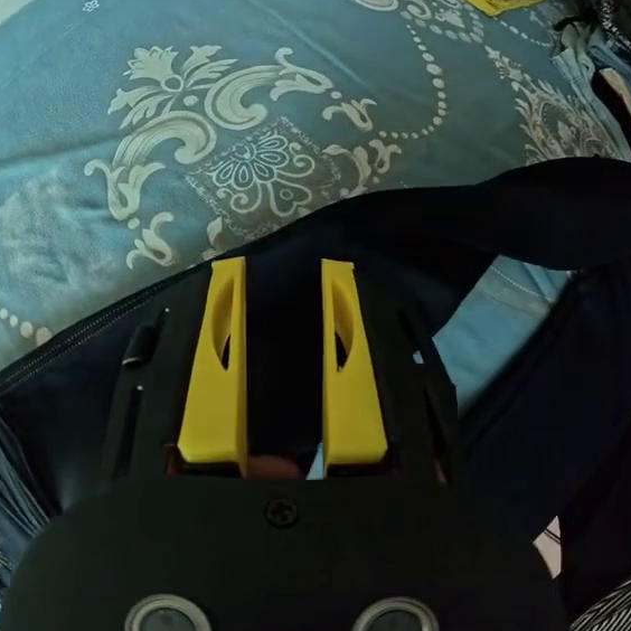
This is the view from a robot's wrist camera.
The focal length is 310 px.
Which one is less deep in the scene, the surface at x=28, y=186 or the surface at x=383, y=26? The surface at x=28, y=186.
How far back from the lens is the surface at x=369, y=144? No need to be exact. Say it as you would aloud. Thirty centimetres.
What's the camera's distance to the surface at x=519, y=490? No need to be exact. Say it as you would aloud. Thirty-one centimetres.
